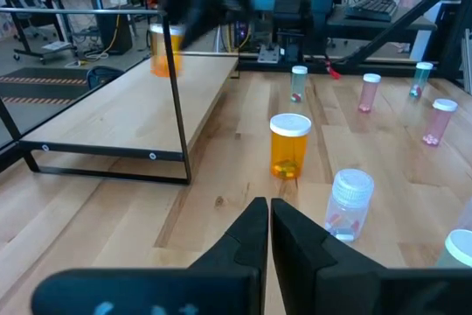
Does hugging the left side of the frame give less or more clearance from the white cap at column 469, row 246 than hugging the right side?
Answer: more
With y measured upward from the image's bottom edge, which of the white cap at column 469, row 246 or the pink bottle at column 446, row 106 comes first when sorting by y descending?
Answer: the pink bottle
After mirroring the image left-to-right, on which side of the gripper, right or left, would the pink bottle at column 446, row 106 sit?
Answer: left
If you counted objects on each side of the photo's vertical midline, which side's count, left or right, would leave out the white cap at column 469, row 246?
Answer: left
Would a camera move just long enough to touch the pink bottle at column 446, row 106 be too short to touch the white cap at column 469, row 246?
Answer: no
